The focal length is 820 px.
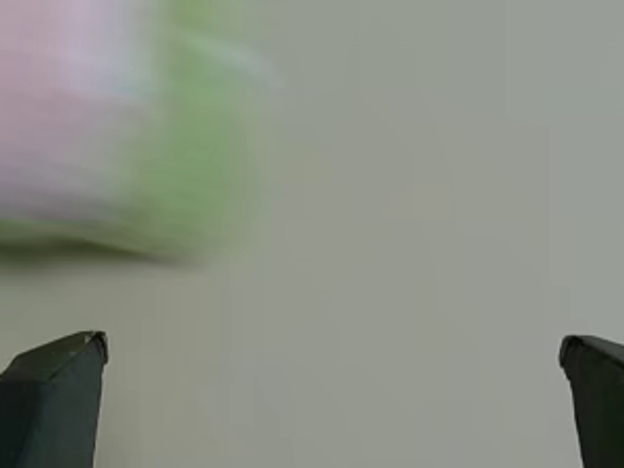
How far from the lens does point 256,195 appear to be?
219mm

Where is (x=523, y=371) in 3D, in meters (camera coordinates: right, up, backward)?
(0.057, -0.037, -0.220)

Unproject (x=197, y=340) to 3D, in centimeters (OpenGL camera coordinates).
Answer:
(-2.8, -2.7, -20.0)

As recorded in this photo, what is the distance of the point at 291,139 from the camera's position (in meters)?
0.228

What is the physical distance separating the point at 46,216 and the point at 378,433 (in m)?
0.097

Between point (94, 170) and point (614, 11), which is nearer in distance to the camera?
point (94, 170)

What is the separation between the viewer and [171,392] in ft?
0.636

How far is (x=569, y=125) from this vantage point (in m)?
0.255

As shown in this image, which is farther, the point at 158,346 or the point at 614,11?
the point at 614,11

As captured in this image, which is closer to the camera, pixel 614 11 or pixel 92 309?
pixel 92 309

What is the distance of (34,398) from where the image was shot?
9.7 centimetres

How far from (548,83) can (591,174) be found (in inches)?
1.24

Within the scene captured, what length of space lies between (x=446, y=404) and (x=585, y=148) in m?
0.094

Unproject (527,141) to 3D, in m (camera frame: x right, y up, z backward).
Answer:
(0.063, 0.027, -0.249)

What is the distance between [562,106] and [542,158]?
0.067ft

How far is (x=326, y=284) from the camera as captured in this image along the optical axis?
21.5 cm

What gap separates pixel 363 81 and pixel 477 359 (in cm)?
8.5

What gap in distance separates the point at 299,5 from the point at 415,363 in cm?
10.9

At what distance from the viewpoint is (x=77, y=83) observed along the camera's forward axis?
15.4cm

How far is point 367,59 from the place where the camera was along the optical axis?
0.245 m

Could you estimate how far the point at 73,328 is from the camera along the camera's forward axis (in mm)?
193
